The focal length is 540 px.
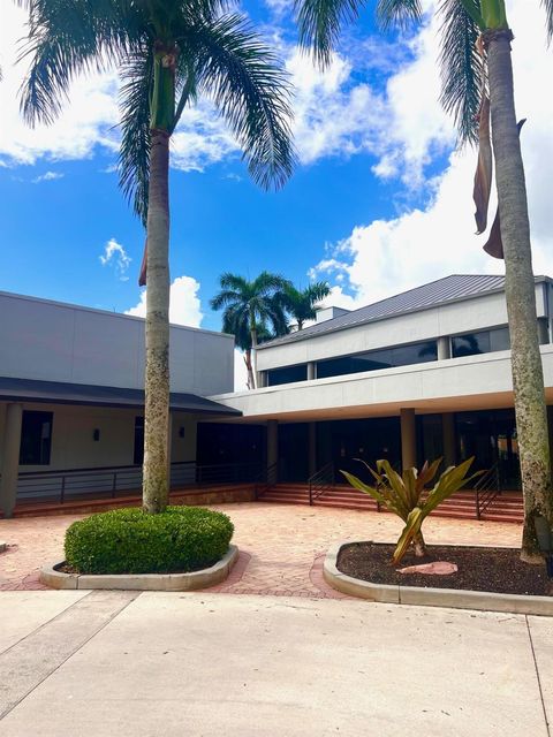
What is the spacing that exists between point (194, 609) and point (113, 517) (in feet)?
7.95

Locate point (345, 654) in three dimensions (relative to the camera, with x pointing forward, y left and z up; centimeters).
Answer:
(454, -58, -241)

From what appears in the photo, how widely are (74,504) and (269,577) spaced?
930cm

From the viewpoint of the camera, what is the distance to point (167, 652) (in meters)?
4.58

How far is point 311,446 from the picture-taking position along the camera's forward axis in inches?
899

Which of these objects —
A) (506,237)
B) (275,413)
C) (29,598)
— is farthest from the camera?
(275,413)

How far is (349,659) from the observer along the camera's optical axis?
4438mm

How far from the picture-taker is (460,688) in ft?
12.8

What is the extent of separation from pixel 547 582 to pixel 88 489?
15.3m

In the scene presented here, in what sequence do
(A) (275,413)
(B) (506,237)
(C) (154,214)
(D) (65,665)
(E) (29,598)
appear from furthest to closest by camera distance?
1. (A) (275,413)
2. (C) (154,214)
3. (B) (506,237)
4. (E) (29,598)
5. (D) (65,665)

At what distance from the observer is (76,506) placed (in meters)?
14.9

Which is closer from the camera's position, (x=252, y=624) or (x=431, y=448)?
(x=252, y=624)

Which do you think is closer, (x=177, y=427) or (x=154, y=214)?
(x=154, y=214)

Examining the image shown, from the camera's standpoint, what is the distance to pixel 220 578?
23.2 feet

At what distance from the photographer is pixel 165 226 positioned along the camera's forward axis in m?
9.09

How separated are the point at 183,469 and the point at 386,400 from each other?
32.1 ft

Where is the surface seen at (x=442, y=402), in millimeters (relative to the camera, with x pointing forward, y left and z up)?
(15086, -4652, -950)

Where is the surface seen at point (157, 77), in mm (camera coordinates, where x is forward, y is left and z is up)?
(9305, 2055, 5013)

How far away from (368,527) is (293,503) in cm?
595

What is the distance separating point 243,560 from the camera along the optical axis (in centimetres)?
859

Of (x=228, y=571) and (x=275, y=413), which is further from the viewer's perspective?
(x=275, y=413)

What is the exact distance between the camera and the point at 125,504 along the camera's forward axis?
15820 mm

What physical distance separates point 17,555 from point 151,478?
10.3ft
